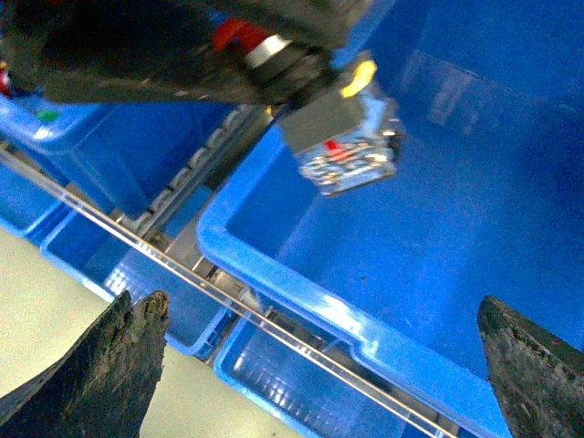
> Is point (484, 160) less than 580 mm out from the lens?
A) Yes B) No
A
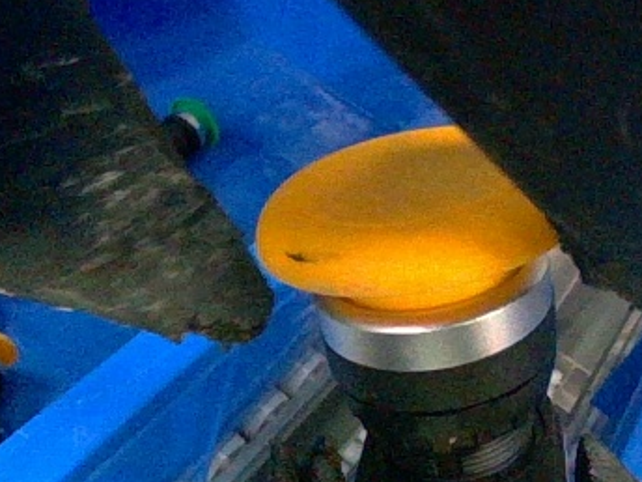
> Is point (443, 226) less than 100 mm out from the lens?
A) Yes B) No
A
